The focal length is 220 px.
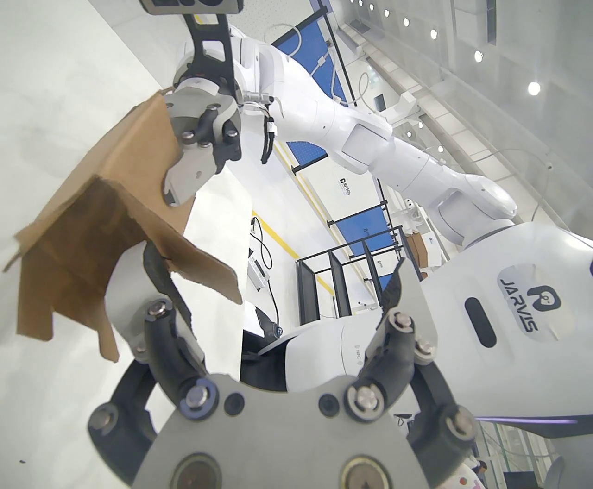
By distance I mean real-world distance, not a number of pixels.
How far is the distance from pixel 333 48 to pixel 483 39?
9.095 ft

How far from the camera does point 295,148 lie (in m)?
3.043

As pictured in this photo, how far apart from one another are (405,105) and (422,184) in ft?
18.100

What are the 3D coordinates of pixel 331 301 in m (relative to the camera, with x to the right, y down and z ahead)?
(0.634, 0.701, 2.902)

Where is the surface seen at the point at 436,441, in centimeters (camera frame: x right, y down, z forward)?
(4.1, 5.2, 5.5)

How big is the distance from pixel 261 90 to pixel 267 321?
2.849 ft

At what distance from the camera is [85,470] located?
178 mm

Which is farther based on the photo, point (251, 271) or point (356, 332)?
point (251, 271)

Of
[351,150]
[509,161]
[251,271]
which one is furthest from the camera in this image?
[509,161]

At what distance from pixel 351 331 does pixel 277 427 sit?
48.2 cm

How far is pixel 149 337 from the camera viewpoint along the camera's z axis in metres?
0.072

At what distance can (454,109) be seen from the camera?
4112 millimetres

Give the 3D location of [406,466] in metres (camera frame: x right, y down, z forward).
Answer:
(0.027, 0.048, 0.045)

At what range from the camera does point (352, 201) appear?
3671mm

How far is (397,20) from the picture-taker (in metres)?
4.113

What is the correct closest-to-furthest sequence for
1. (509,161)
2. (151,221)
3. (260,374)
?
(151,221), (260,374), (509,161)

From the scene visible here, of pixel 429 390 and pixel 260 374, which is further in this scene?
pixel 260 374

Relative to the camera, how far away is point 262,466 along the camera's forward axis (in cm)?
4.5

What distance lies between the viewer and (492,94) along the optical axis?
10.777 ft

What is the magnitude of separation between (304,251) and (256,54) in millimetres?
2394

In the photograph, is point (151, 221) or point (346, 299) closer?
point (151, 221)

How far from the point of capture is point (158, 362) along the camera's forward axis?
0.067 m

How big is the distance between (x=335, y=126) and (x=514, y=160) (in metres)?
4.965
